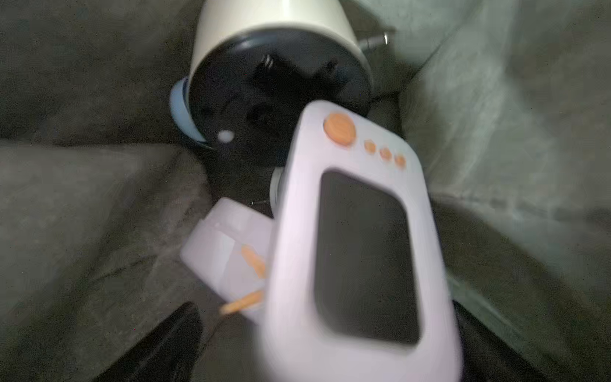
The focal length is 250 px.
Out of the point at (x=440, y=364) and the point at (x=324, y=33), which one is the farther away? Use a full sentence.
=> Of the point at (x=440, y=364) and the point at (x=324, y=33), the camera is farther from the point at (x=324, y=33).
Depth of the point at (x=480, y=315) from the viewer? Use a full sentence.
=> The camera is separated from the point at (x=480, y=315) by 12.9cm.
Can you tell how far the point at (x=307, y=113) is from the camera? Use a full sentence.
=> From where the picture was taken, the point at (x=307, y=113) is about 9.4cm away.
Not the pixel distance, the real one: how far is the point at (x=272, y=272) from the point at (x=480, y=315)? Use a full sentence.
=> The direct distance between the point at (x=272, y=272) and the point at (x=480, y=315) works out to 12.5cm.
From where the camera is, is the point at (x=272, y=272) the more distant one compared to the point at (x=194, y=372)? (Y/N)
=> N.
Please report the distance between the lens and the point at (x=519, y=356). Use a full sentence.
=> The estimated depth of the point at (x=519, y=356) from the camera is 6.6cm.
What is the Euclidean distance between the point at (x=307, y=113) and the point at (x=519, y=356)? Use a full sentence.
=> From the point at (x=307, y=113) to the point at (x=519, y=356) it is 9.4cm.
